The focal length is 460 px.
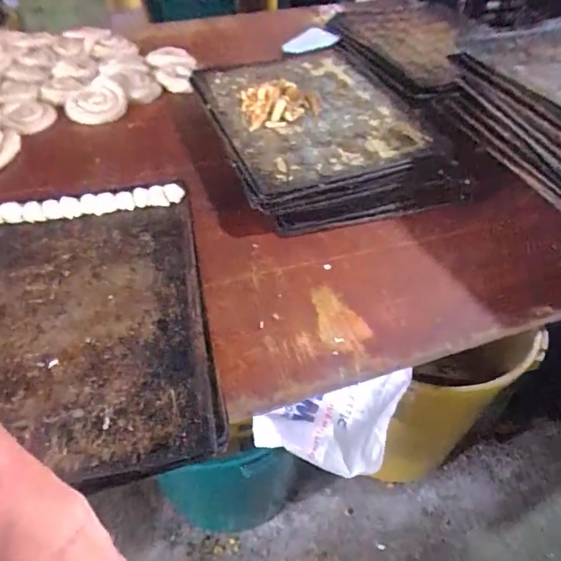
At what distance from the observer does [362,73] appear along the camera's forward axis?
930mm

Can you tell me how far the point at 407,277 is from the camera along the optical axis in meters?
0.631

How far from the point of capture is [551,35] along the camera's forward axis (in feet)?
2.394

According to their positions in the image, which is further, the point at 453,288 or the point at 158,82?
the point at 158,82

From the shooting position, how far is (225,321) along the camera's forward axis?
1.887 ft

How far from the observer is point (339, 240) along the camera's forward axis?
66.8 cm

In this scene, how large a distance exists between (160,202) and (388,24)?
2.766 ft

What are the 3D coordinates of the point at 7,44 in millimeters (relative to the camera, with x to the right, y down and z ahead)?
(-663, -572, 1114)

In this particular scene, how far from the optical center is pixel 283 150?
0.750 m

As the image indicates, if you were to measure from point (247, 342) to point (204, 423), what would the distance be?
5.08 inches

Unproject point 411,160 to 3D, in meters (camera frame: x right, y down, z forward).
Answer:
(0.204, -0.188, 0.718)

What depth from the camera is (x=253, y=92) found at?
82.5 cm

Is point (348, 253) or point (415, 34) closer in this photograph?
point (348, 253)

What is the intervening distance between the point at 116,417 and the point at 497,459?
1136 mm

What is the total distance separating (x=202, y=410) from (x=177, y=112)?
0.701 m

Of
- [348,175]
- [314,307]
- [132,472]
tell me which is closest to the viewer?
[132,472]

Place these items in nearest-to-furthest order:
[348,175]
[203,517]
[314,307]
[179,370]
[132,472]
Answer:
1. [132,472]
2. [179,370]
3. [314,307]
4. [348,175]
5. [203,517]

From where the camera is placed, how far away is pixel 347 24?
112.5 centimetres

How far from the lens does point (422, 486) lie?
1203 mm

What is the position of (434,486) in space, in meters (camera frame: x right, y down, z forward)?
(0.403, 0.538, 1.200)

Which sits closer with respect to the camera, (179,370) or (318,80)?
(179,370)

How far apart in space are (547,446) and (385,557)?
1.842 ft
